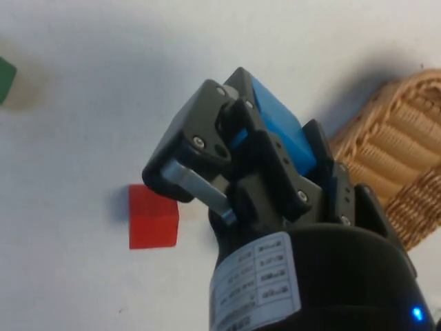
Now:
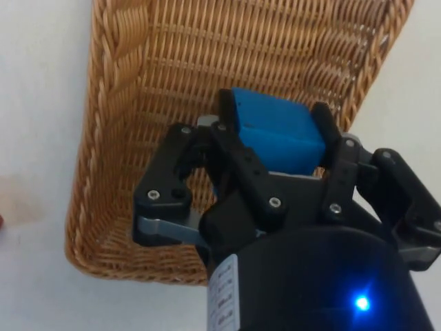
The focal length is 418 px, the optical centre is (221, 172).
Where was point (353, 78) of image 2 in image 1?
out of view
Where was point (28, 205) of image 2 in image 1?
[195, 210]
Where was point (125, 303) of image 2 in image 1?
[208, 290]
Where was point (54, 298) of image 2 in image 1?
[164, 276]
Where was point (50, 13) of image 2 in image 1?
[298, 100]
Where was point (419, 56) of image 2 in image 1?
out of view
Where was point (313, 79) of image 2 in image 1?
[428, 183]
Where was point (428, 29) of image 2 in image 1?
out of view
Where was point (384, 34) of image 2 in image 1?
out of view
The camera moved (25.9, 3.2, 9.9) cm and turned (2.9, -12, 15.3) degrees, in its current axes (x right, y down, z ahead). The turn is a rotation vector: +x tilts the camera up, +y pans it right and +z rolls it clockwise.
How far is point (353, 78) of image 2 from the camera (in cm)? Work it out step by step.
In image 1: out of view, so can't triangulate
Estimated depth ~ 30.3 cm
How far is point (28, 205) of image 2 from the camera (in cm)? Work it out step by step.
In image 1: (195, 210)
Lens distortion: small
Without the rotation = (195, 210) rotated by (-2.9, 12, -15.3) degrees = (296, 226)
Shift in x = 296 - 28 = 268 px
Pixels from centre = 296 - 221 = 75 px
Depth = (focal length * move right - pixels from centre * move ahead) / shift = (418 * 25.9 - 75 * 9.9) / 268 = (10826.2 - 742.5) / 268 = 10083.7 / 268 = 37.6 cm
